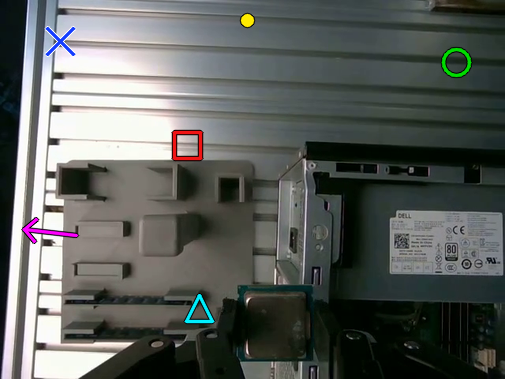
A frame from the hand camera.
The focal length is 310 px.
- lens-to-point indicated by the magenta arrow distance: 14.3 inches
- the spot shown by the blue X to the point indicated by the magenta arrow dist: 9.1 inches
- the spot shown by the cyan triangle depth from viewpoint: 14.0 inches
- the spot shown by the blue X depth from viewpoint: 14.8 inches
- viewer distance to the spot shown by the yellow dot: 14.9 inches
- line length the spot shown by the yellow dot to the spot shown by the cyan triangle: 13.6 inches
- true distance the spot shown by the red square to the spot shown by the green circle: 13.5 inches
